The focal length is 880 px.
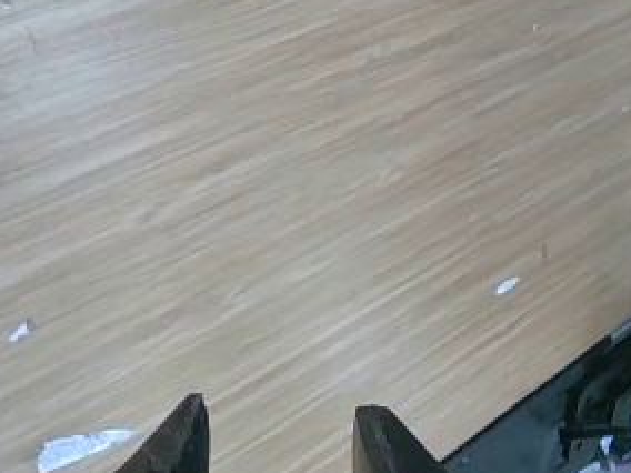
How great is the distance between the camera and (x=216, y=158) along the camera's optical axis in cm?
27.2

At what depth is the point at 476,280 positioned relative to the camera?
40.7cm

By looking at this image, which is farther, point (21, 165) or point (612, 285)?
point (612, 285)

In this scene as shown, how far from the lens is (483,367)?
0.45 metres

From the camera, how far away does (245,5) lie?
0.26m

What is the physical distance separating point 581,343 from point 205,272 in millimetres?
305

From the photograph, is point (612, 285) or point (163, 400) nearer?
point (163, 400)

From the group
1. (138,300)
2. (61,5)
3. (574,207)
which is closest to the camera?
(61,5)

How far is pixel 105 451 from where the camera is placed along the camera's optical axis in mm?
290

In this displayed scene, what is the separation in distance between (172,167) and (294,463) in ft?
0.53

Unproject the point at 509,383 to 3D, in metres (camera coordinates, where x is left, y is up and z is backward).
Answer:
(-0.106, -0.081, -0.474)

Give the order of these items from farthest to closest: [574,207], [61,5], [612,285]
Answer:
[612,285] > [574,207] > [61,5]

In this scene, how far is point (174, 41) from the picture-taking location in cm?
24.6

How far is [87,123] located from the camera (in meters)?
0.24

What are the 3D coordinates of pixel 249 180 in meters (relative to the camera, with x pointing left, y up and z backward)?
(0.021, 0.018, -0.285)

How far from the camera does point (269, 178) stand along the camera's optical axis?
0.29 meters

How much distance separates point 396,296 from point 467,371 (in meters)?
0.09

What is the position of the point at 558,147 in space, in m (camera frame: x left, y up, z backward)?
(-0.112, 0.040, -0.407)

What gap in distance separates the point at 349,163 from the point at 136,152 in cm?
9.0

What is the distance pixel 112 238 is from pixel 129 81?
47 mm

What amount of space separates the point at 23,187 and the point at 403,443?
0.502 ft

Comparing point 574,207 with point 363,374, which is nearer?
point 363,374

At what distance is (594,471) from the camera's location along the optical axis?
0.61m
